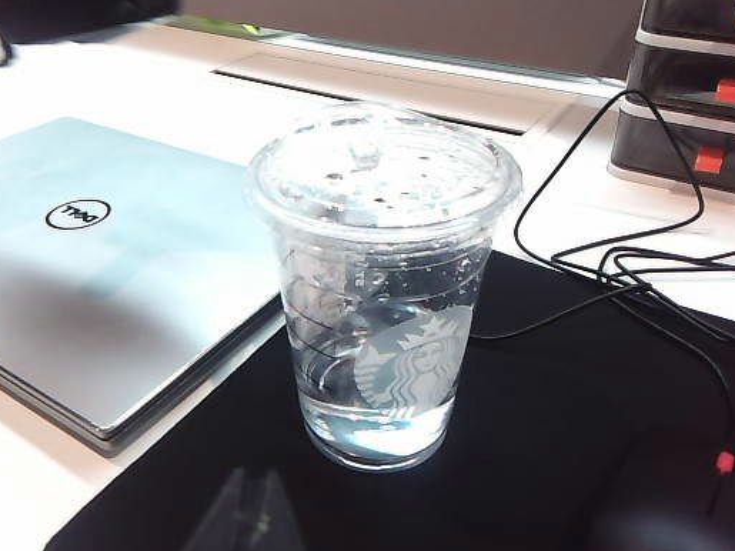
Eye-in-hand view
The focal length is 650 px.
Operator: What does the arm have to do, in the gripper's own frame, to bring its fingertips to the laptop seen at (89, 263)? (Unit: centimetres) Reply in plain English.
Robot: Shift 12.7cm left, 12.1cm down and 24.6cm forward.
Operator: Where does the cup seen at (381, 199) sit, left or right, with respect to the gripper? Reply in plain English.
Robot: The answer is right.
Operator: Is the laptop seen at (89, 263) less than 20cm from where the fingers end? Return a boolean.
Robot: False
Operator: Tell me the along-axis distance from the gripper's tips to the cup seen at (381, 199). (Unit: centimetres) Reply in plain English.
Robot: Around 12.3cm forward.
